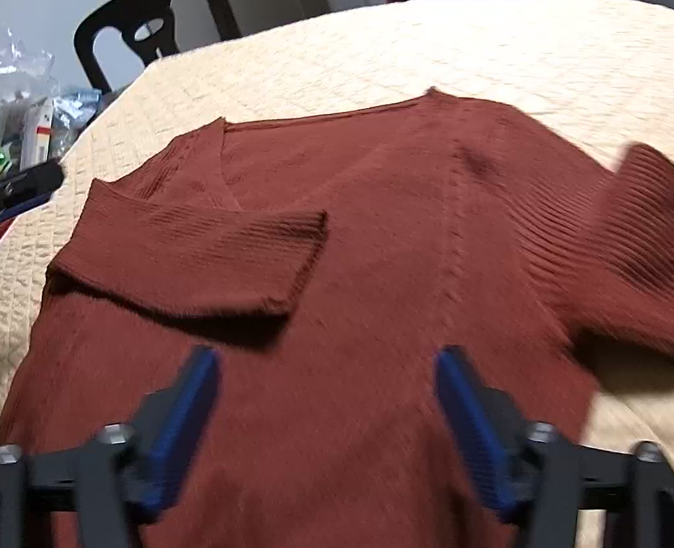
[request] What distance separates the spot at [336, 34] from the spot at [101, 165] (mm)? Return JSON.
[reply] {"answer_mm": 314}
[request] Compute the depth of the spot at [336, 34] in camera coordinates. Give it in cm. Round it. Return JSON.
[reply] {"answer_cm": 42}
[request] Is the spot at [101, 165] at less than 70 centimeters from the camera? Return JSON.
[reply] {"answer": true}
